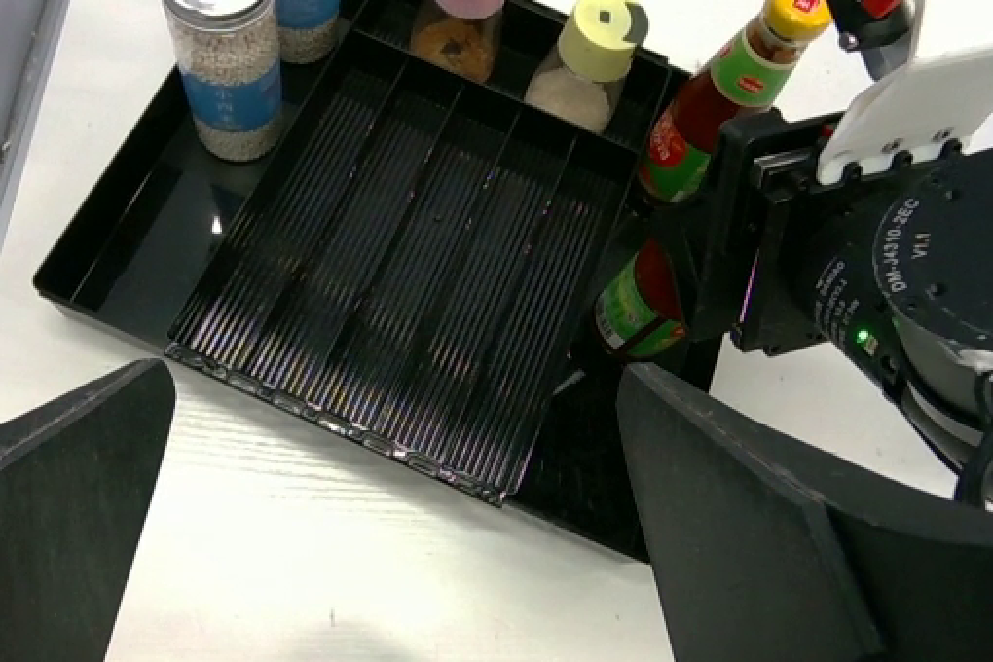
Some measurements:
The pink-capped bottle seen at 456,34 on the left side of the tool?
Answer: No
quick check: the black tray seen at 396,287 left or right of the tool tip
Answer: Left
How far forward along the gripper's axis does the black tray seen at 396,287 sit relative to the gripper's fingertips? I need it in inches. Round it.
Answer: 9 in
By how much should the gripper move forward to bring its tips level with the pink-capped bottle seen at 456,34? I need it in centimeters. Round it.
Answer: 36 cm
